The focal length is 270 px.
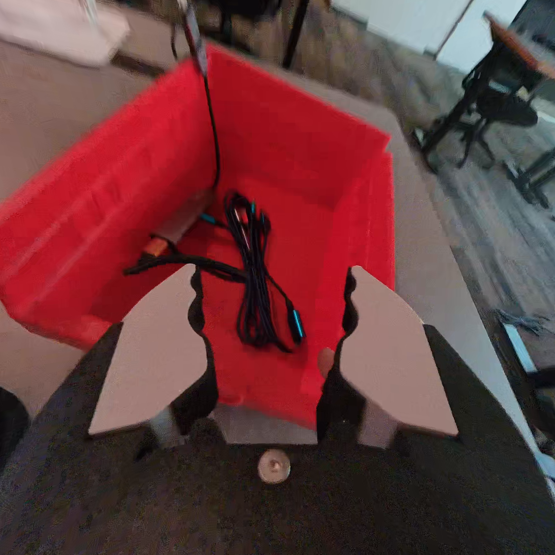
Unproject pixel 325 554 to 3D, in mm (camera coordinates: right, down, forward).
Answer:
(7, 42, 39)

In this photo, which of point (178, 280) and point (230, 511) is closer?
point (230, 511)

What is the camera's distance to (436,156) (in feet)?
7.44

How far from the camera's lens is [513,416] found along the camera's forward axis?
0.916ft

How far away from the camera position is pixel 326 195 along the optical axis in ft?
1.16

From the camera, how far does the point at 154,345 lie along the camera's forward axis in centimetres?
7.9

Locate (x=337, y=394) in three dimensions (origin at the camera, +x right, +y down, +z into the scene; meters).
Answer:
(0.016, 0.032, 0.072)

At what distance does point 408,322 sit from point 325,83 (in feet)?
9.22

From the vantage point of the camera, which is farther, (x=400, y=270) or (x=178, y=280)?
(x=400, y=270)

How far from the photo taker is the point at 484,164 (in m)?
2.50

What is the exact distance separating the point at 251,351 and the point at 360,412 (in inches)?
6.78

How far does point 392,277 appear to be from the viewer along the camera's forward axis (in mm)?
186

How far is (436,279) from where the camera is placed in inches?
14.19

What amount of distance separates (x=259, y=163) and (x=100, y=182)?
20.0 centimetres

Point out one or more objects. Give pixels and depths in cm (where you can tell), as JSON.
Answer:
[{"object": "grey hub", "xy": [186, 219], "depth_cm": 26.6}, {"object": "orange-ended plug", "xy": [156, 248], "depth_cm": 23.8}, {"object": "black cable", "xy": [212, 118]}, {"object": "red bin", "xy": [100, 184], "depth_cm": 17.8}]

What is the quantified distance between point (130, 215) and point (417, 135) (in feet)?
8.92

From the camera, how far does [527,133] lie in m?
3.39

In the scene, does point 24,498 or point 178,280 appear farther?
point 178,280
